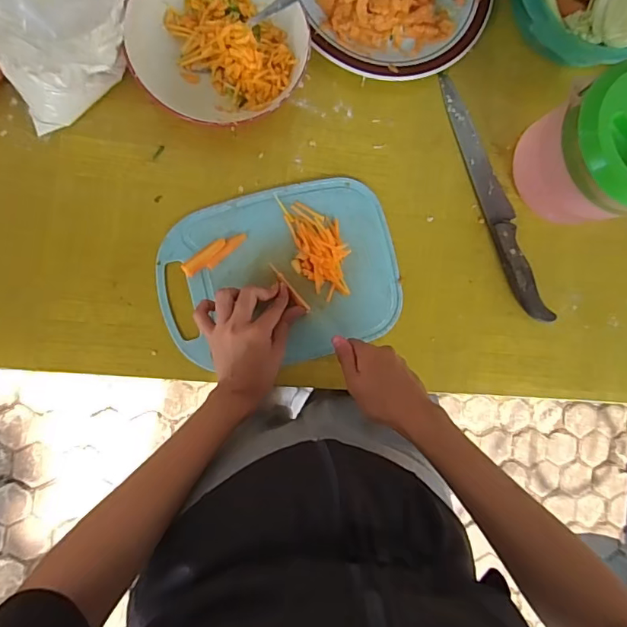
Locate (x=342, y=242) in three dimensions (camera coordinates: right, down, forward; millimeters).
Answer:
(33, -78, 531)

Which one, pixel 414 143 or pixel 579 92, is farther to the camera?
pixel 414 143

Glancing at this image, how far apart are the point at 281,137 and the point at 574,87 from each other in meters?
0.30

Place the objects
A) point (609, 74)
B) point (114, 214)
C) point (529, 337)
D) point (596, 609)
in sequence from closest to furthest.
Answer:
point (596, 609), point (609, 74), point (114, 214), point (529, 337)

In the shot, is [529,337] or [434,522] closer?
[434,522]

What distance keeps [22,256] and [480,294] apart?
48.1 centimetres

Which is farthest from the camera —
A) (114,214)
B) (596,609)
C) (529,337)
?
(529,337)

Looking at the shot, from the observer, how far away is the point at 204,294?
0.53 metres

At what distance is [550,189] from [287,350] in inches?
13.05

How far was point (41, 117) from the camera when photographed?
49.8cm

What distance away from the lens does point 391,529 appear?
14.56 inches

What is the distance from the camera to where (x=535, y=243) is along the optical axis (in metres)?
0.57

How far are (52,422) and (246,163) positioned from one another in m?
1.07

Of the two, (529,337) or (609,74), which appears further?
(529,337)

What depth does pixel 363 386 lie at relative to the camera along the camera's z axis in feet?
1.51

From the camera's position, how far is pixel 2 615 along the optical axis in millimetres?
308

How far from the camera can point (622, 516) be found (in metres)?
1.52

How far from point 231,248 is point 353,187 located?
0.15 metres

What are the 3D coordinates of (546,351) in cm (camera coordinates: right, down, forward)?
(27.6, 4.4, 57.0)

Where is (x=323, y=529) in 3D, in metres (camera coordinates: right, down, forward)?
(0.009, 0.147, 0.354)

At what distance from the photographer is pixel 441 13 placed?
20.63 inches

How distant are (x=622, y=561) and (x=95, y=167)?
1.79 m

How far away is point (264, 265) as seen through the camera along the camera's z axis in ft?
1.73
